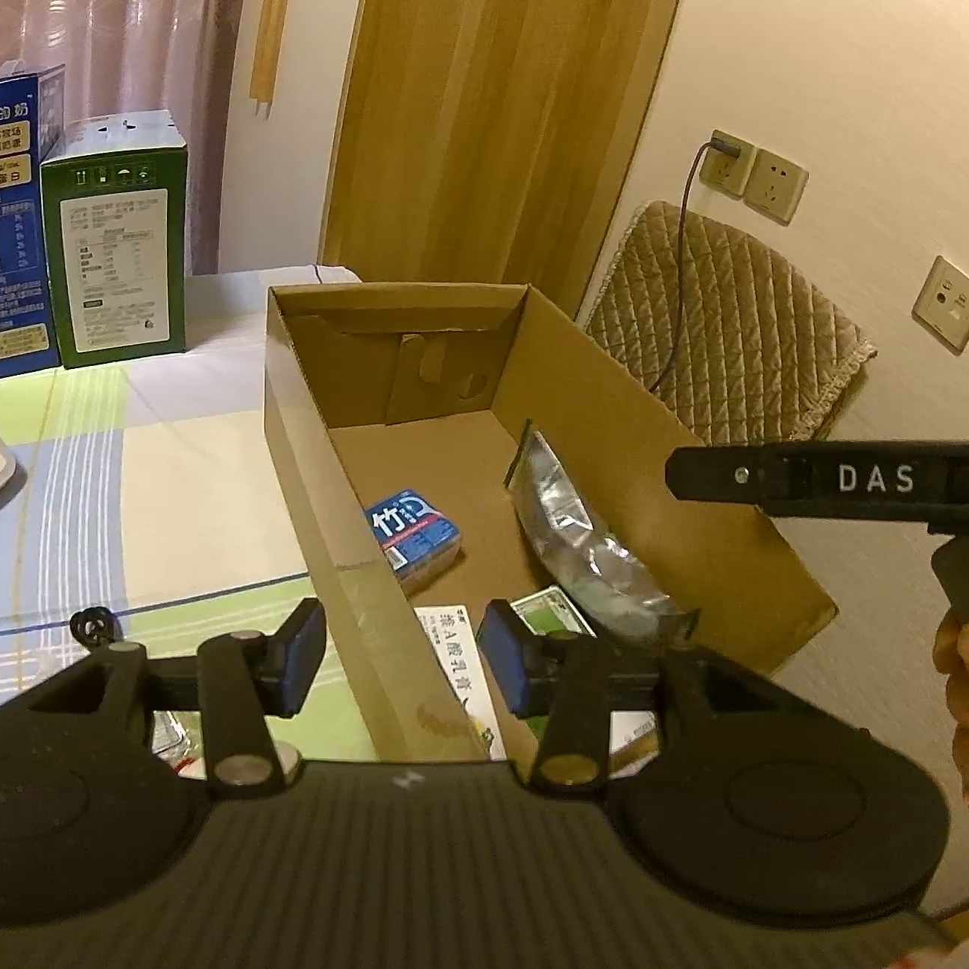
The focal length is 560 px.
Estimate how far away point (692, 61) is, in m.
0.60
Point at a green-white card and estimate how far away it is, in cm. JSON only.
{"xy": [549, 609], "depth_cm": 31.7}
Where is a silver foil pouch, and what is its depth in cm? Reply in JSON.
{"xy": [568, 531], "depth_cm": 33.4}
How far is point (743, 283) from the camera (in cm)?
61.2
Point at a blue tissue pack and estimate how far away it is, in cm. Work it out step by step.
Location: (413, 531)
Edges: (396, 493), (438, 572)
Size in the image = sqrt((438 - 396)^2 + (572 - 493)^2) = 89 px
Physical size: about 5.8 cm
Distance = focal length * physical size / size in the image = 560 * 5.8 / 89 = 36.5 cm
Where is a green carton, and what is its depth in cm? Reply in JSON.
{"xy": [123, 247], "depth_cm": 39.9}
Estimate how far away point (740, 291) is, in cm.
61.8
